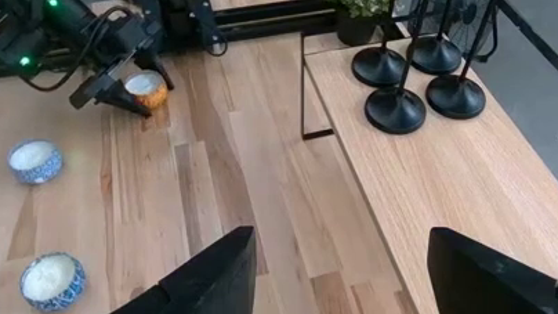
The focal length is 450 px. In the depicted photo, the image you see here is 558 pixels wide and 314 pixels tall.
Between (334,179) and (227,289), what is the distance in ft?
1.822

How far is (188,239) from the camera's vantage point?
1.866 feet

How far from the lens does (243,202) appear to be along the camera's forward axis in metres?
0.604

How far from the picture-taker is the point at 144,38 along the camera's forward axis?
25.76 inches

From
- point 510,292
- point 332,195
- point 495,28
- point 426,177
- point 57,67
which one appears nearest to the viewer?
point 510,292

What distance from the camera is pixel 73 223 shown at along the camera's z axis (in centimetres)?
58.6

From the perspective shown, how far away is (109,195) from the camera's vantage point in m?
0.614

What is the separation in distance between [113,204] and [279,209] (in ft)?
0.721

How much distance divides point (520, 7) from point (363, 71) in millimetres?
2350

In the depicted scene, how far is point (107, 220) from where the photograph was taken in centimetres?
58.8

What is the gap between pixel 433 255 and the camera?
100mm

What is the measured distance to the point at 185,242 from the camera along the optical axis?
0.567 metres

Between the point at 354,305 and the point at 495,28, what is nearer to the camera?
the point at 354,305

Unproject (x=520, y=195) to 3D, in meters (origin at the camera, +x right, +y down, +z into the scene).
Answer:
(0.240, 0.038, 0.428)

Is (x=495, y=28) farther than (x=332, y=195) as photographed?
Yes

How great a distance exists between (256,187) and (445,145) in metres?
0.263

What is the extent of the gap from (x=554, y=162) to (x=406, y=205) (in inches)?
63.38

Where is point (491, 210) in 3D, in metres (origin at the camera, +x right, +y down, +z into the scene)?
(0.205, 0.052, 0.417)

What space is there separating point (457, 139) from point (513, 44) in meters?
2.050

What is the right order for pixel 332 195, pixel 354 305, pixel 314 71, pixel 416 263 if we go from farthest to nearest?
1. pixel 332 195
2. pixel 314 71
3. pixel 354 305
4. pixel 416 263

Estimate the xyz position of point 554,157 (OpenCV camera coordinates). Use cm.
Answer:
(110.7, -0.1, 172.0)

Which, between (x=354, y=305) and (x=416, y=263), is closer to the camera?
(x=416, y=263)

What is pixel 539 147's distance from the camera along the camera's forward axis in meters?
1.752
